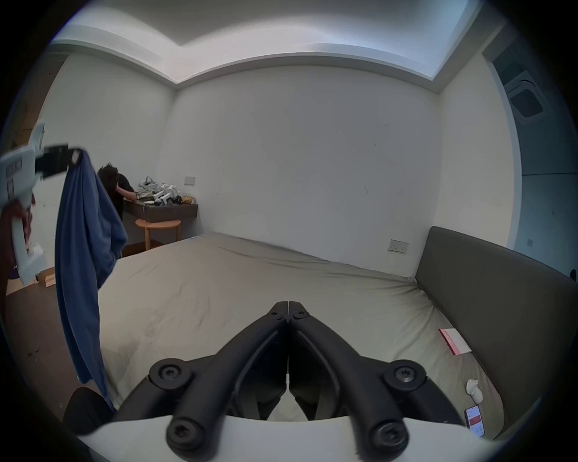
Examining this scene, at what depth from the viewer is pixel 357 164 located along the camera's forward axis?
4.039ft

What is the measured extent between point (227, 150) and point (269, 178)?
55.7cm

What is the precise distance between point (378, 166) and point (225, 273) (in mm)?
1347

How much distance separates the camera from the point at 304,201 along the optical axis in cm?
138.8

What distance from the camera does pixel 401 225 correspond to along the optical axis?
3.972ft

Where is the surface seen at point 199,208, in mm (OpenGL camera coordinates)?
(-970, 244, -1680)

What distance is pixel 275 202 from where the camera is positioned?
4.763ft

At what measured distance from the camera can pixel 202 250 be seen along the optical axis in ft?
3.722

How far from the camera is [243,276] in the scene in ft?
3.011

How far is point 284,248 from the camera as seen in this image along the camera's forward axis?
1.483 m

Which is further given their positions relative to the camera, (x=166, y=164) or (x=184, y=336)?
(x=166, y=164)

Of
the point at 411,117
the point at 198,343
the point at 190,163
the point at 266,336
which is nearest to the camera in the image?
the point at 266,336

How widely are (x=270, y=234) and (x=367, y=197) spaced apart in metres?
0.876

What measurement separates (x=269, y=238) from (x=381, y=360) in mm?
1257

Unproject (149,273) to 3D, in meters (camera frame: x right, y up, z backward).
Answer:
(-0.733, -0.222, -0.687)

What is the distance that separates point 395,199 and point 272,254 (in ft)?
3.585

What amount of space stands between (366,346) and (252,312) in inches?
18.84

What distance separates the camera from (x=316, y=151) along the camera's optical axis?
4.249 ft

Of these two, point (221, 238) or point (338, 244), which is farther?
point (221, 238)

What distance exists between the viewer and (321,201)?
1.355 meters

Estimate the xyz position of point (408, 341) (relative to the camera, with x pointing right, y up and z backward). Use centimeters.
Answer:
(52.1, -47.9, -51.9)

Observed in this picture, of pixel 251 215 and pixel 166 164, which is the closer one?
pixel 251 215

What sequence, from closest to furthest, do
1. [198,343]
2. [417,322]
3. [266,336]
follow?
[266,336]
[198,343]
[417,322]
